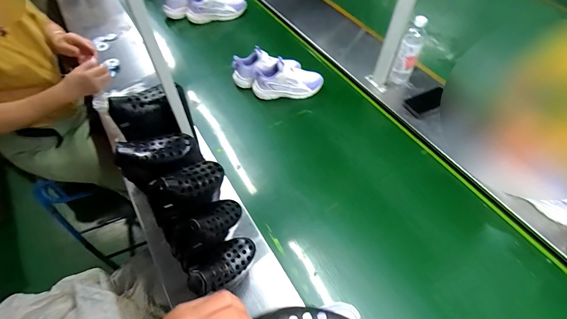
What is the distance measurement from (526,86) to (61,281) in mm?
1756

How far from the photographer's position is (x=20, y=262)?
1.426 metres

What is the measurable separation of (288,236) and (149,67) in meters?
0.970

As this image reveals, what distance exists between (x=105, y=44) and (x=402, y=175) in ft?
3.911

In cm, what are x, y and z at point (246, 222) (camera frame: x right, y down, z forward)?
(-8.9, 15.4, 69.8)

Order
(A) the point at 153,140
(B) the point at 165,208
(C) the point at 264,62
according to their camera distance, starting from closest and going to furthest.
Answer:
(B) the point at 165,208
(A) the point at 153,140
(C) the point at 264,62

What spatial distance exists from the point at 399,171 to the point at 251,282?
19.30 inches

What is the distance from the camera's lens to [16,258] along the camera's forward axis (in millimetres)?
1425

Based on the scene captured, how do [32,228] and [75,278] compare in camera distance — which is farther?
[32,228]

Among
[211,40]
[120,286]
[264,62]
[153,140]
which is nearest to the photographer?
[153,140]

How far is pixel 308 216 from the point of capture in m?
0.767

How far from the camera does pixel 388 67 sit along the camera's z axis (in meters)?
0.953

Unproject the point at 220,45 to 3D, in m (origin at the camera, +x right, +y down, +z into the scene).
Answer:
(-0.306, -0.548, 1.388)

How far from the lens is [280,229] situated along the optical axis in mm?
753

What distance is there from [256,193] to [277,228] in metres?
0.116

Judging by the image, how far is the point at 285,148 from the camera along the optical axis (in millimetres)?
876

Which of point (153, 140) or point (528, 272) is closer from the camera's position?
point (153, 140)

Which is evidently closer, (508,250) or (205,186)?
(205,186)

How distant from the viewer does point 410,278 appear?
68.6 cm

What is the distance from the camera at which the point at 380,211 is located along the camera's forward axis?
760 mm

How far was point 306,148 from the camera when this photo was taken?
0.865 m

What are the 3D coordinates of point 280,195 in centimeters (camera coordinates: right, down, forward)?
(-0.9, 10.0, 79.7)

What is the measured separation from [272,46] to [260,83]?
0.453 m
